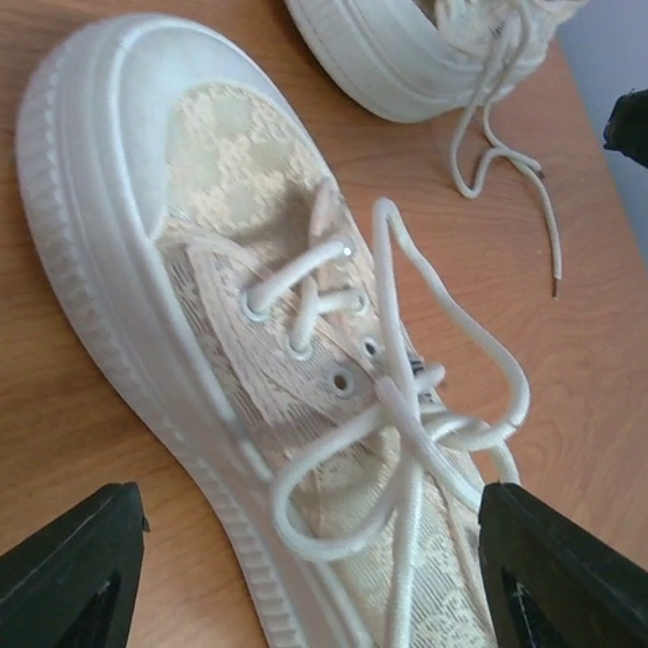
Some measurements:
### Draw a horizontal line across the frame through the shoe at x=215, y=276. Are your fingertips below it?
yes

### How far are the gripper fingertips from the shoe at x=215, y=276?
64 mm

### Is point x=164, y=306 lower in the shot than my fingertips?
no

